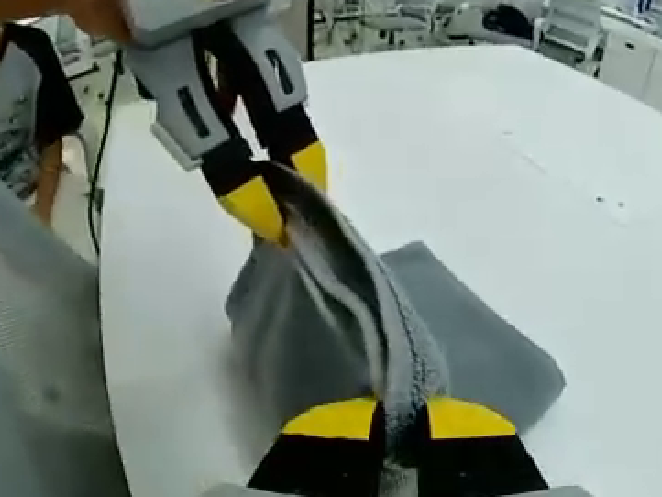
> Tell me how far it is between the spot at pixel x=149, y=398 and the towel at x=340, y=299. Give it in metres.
Best guess: 0.219 m.
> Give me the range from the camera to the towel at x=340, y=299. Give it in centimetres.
The camera is 15.6 cm from the towel at x=340, y=299.
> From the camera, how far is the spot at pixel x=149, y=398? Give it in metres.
Approximately 0.275 m.
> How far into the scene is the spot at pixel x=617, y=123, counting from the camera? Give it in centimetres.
It's 61.7 cm away.
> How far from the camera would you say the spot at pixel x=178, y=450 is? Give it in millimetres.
It's roughly 244 mm from the lens.
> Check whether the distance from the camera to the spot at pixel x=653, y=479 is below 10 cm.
no
